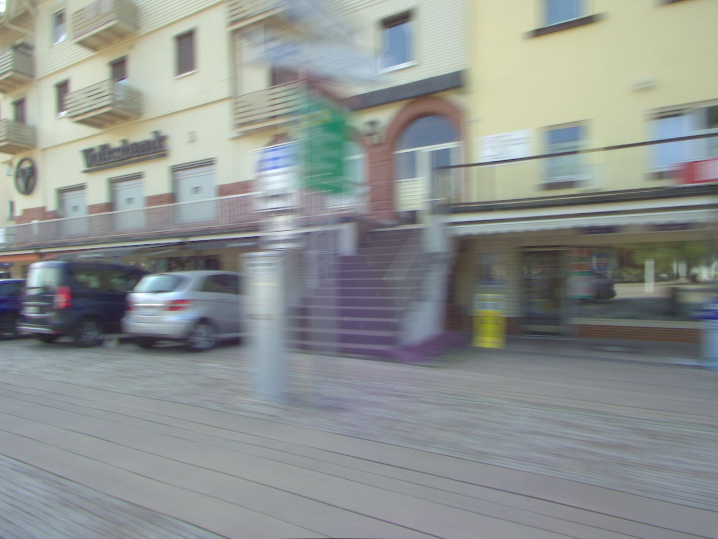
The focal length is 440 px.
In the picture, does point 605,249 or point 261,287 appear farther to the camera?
point 605,249

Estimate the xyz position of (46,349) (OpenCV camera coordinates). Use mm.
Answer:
(-6375, 1566, 8592)

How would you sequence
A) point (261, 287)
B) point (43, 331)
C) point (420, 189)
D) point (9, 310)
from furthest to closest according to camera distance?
point (420, 189) → point (9, 310) → point (43, 331) → point (261, 287)

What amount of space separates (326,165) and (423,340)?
184 inches

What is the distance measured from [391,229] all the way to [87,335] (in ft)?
23.9

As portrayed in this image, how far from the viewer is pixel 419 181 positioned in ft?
42.4

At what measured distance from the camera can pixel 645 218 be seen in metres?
8.32

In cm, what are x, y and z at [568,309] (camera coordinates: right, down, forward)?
(506, 93, 1103)

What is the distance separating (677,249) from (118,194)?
786 inches

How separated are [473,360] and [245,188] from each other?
10.6m

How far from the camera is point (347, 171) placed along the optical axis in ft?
16.7

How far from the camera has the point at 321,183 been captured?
15.3ft

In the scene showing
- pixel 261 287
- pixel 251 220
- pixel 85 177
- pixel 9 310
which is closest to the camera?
pixel 261 287

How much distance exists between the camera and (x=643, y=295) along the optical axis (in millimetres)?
10741

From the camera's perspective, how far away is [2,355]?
7.87 m

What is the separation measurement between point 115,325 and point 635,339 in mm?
11773

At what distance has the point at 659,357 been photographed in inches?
350

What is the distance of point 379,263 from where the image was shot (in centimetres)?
979

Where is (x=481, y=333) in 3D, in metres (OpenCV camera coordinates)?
(3.19, 1.63, 11.78)

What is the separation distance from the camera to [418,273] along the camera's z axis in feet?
29.3

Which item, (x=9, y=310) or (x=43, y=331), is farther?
(x=9, y=310)

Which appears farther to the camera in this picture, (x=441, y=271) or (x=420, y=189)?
(x=420, y=189)

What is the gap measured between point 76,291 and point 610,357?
1081 centimetres
